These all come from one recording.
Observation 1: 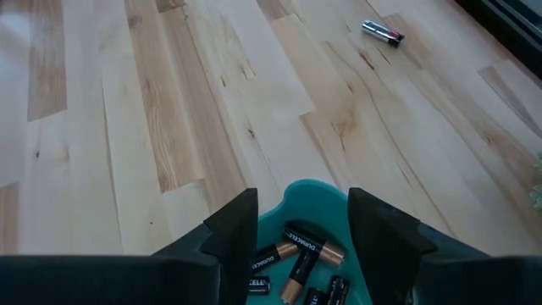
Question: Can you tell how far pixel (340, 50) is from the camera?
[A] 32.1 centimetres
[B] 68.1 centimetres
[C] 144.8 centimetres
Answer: A

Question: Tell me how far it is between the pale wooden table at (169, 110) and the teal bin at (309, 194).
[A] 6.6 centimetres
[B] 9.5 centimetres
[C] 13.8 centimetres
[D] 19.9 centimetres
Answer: D

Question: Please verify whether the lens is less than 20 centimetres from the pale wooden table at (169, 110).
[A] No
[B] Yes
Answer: A

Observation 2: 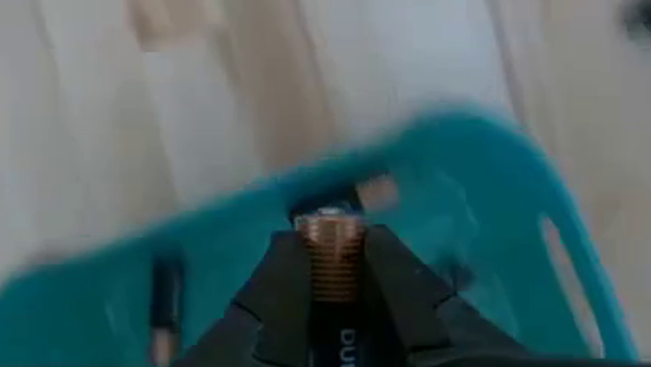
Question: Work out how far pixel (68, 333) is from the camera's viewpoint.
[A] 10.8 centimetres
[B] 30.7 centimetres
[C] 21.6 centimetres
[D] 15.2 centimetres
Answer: C

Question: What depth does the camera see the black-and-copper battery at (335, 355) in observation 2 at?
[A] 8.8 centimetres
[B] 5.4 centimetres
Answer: A

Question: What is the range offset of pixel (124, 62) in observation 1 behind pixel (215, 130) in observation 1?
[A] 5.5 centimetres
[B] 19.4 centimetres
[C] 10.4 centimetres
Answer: A

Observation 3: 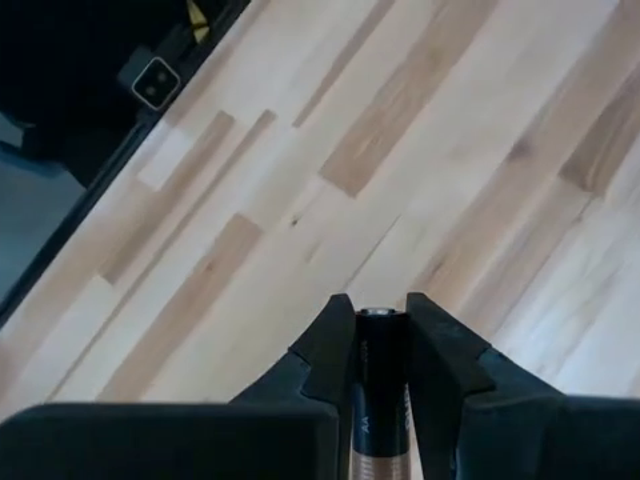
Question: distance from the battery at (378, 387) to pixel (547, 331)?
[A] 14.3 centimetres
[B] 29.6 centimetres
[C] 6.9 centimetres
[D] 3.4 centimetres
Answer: B

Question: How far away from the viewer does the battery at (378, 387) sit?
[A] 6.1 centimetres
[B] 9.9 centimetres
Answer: B

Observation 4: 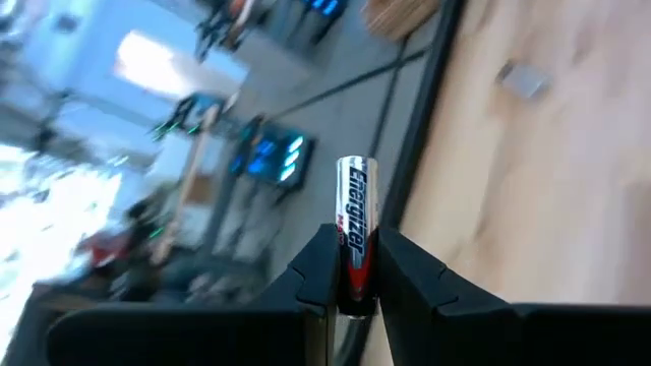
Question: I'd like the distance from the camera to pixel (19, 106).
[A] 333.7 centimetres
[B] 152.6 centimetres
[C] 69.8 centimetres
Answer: A

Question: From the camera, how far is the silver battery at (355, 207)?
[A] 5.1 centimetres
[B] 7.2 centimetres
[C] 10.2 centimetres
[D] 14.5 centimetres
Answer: C

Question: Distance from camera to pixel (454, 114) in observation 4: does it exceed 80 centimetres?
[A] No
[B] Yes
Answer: A

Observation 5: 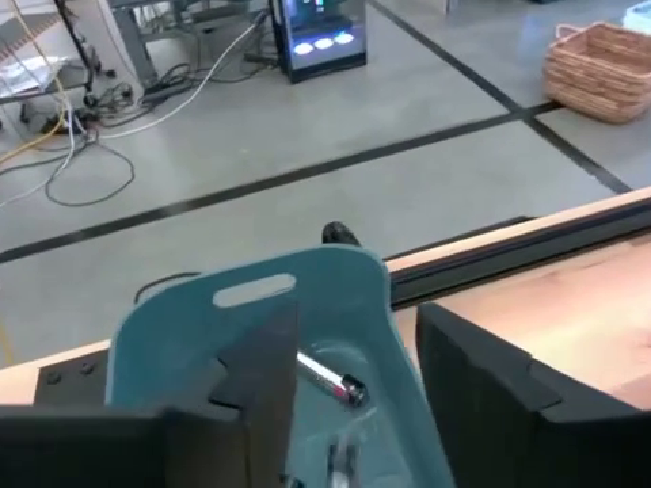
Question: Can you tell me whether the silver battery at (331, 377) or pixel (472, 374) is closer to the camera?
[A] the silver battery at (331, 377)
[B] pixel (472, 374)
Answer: B

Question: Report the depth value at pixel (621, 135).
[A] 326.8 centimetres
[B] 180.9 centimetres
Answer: B

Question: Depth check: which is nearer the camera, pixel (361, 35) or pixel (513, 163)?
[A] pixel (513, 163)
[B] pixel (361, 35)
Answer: A

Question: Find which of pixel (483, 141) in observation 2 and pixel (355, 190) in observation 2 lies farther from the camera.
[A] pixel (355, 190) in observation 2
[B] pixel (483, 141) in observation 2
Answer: A

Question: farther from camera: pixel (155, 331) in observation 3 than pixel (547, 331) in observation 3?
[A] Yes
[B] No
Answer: A

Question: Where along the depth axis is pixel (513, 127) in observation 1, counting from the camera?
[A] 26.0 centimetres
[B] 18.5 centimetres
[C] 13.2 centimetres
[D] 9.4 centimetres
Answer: A

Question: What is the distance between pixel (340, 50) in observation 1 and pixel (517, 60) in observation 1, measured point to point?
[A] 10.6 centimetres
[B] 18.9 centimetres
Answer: B

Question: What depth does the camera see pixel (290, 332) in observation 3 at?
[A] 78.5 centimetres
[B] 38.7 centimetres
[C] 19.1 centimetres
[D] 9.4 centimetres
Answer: B

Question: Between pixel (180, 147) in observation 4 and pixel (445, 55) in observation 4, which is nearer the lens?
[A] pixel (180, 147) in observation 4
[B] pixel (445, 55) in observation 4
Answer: B

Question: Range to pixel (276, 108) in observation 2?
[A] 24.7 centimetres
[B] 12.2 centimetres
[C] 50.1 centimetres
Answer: A

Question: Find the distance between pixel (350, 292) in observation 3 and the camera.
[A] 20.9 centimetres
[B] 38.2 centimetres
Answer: B

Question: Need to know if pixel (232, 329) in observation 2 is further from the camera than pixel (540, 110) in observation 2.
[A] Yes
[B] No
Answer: B

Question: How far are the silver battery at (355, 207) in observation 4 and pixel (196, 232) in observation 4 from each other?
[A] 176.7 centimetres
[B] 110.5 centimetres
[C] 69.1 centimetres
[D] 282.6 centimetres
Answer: D

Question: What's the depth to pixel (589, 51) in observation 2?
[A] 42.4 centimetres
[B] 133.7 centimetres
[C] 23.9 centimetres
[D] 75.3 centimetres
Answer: C

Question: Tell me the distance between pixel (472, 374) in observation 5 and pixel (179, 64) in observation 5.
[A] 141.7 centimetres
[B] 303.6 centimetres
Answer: B

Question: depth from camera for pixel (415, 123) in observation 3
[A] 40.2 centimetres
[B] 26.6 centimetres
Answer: A

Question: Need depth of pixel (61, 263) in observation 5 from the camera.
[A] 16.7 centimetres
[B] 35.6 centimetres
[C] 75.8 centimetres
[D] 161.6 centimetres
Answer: D

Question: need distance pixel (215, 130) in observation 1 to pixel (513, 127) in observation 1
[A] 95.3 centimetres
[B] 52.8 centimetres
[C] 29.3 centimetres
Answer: C

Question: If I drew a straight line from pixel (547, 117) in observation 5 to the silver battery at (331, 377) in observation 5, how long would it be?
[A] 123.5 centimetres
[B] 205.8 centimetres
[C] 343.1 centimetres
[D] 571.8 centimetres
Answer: B

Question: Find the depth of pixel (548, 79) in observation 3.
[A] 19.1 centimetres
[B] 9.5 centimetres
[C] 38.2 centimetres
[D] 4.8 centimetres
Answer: C

